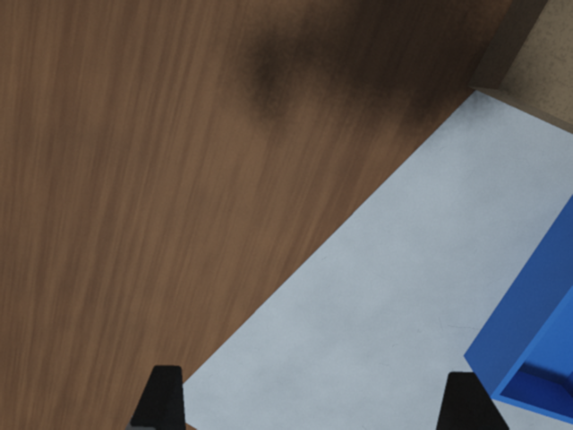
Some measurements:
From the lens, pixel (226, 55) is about 0.213 m away.
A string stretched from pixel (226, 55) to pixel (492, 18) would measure 0.142 m.
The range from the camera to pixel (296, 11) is 0.206 m.
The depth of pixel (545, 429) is 0.312 m.
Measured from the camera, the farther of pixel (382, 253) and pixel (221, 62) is pixel (382, 253).
